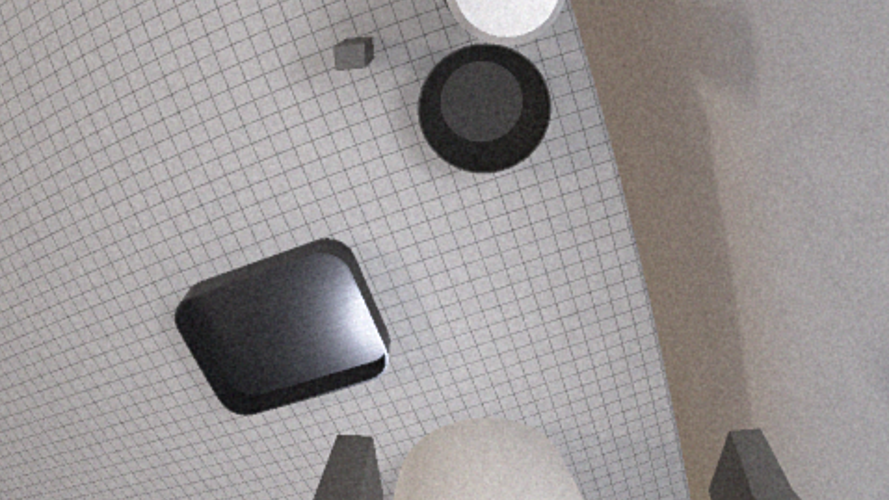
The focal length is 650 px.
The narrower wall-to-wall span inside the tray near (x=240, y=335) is 102 mm.
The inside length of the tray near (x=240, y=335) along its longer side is 136 mm.
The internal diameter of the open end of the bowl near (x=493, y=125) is 78 mm.
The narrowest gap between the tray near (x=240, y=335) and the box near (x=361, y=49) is 122 mm.
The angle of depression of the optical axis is 67°.
